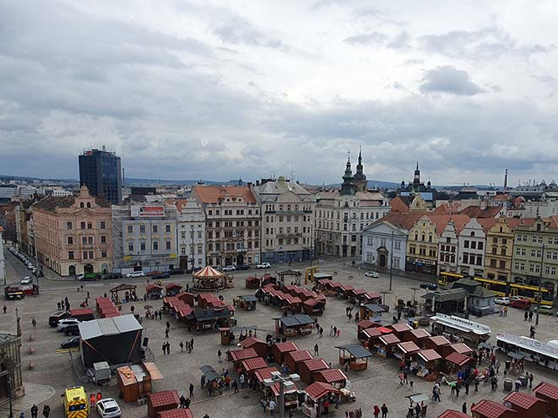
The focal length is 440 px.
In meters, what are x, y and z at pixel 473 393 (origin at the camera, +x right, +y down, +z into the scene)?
(15.19, 14.37, 33.74)

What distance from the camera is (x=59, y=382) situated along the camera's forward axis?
35.3 meters

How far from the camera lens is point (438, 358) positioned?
37275 mm

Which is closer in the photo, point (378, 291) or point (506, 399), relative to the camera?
point (506, 399)

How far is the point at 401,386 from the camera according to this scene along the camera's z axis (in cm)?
3493

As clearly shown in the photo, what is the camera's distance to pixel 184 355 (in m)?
41.2

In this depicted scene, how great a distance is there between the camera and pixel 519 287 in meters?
64.4

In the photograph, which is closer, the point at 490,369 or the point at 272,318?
the point at 490,369

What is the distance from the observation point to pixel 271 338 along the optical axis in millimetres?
43815

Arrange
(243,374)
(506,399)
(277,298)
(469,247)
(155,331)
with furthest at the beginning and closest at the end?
(469,247), (277,298), (155,331), (243,374), (506,399)

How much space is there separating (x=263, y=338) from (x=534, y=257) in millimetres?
45271

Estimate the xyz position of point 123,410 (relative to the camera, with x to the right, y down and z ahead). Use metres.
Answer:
(-10.72, 13.96, 30.92)

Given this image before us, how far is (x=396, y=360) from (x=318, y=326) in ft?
33.2

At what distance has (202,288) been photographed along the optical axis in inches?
2634

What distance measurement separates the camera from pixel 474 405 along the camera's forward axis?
30.1 meters

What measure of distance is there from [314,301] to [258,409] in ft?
77.5

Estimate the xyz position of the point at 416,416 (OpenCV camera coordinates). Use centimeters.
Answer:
(938, 1421, 2976)

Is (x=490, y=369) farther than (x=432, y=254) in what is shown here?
No

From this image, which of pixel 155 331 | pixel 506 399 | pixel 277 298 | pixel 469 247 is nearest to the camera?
pixel 506 399

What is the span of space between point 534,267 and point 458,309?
18665mm

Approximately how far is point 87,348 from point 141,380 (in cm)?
684

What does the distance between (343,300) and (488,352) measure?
80.5 feet

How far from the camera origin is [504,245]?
6882cm
